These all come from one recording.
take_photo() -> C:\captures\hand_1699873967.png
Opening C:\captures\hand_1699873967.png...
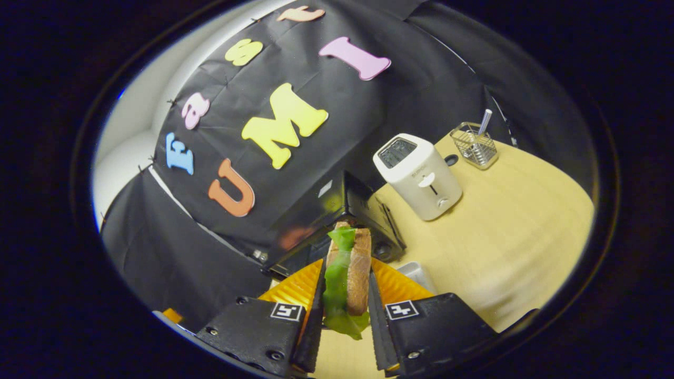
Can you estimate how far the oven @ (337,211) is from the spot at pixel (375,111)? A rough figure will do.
About 48 cm
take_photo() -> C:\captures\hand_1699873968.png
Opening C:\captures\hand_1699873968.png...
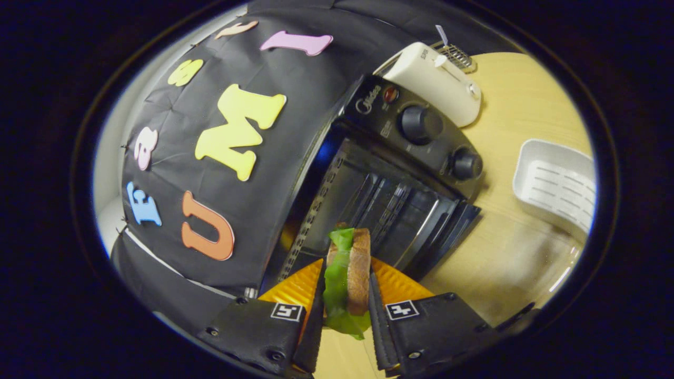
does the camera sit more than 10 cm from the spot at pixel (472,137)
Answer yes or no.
Yes
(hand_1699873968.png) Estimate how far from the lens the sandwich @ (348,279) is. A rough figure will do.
About 11 cm
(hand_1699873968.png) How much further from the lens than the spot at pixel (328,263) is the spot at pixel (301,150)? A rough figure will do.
About 39 cm
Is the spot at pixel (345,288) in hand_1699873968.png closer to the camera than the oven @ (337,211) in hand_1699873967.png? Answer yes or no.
Yes
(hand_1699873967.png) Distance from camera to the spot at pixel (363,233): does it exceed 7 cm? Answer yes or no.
Yes
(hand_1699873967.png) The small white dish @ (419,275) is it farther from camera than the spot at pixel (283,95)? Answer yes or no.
No
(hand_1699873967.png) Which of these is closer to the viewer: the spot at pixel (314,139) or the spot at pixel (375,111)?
The spot at pixel (375,111)
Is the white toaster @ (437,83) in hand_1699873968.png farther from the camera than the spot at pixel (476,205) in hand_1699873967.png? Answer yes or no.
No
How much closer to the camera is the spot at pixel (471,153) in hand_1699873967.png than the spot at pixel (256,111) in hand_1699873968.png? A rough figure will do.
14 cm
